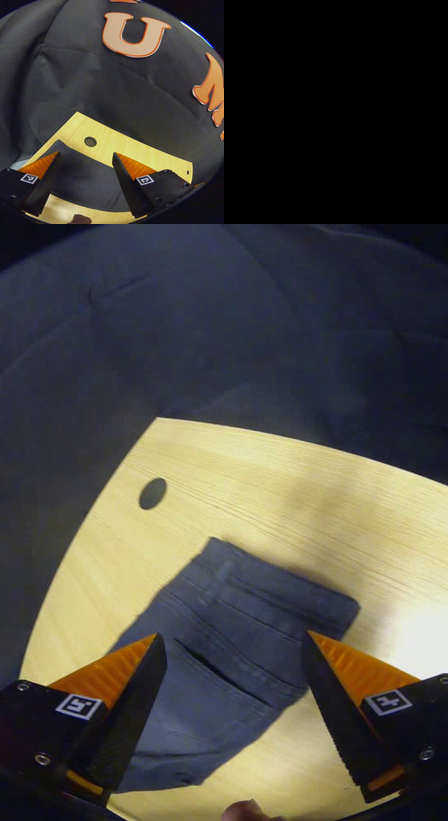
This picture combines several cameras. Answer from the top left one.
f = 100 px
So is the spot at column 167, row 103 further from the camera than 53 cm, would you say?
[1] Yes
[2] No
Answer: [2]
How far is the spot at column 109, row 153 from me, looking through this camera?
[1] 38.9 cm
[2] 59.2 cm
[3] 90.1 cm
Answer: [1]
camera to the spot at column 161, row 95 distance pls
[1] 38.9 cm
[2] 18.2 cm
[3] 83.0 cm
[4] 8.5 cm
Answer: [1]
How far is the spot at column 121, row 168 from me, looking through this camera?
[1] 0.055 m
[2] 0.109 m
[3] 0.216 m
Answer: [2]
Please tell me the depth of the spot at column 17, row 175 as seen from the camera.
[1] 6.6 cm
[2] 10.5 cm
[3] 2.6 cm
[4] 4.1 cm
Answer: [4]
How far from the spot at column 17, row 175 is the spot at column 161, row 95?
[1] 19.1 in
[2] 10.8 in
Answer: [1]
